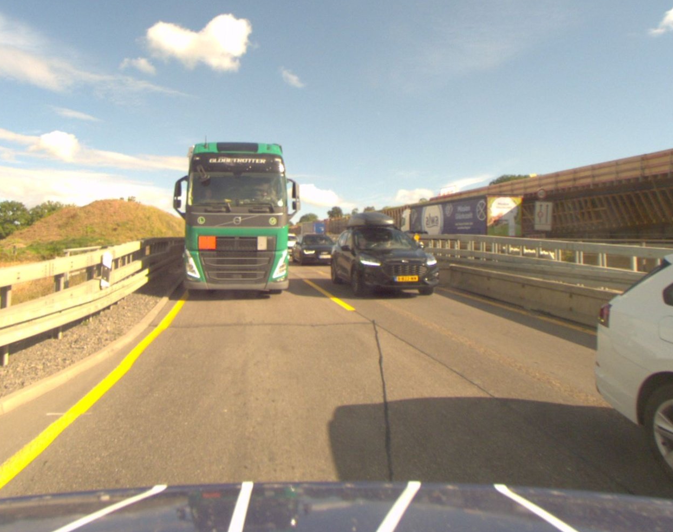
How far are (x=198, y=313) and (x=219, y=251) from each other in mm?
3367

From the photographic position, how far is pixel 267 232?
455 inches

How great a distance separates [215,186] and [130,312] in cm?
412

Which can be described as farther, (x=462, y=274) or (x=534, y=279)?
(x=462, y=274)

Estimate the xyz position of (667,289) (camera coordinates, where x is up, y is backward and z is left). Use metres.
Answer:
(-0.14, -3.69, -2.09)

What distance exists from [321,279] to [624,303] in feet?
43.6

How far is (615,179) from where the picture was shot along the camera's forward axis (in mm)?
32803

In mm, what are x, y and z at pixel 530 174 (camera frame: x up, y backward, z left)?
(7162, -40947, -14341)

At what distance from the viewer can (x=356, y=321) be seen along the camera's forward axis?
952 cm

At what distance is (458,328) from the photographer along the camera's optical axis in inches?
358

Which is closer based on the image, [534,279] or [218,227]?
[218,227]

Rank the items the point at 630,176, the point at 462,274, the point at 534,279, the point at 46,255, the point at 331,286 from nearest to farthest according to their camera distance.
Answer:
the point at 534,279 < the point at 462,274 < the point at 331,286 < the point at 630,176 < the point at 46,255

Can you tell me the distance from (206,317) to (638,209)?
35029 millimetres

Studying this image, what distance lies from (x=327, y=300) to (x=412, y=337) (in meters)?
4.13

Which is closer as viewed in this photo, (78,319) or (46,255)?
(78,319)

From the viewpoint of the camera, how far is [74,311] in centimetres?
607

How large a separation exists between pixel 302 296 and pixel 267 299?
1.07 m

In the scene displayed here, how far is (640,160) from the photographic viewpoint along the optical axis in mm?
31113

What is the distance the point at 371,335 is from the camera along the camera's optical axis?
27.2 feet

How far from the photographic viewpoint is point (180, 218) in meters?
10.8

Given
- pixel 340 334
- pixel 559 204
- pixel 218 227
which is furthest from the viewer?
pixel 559 204

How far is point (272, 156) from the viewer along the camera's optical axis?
1227cm

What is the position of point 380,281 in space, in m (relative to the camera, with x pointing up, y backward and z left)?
(-0.33, -11.60, -0.86)
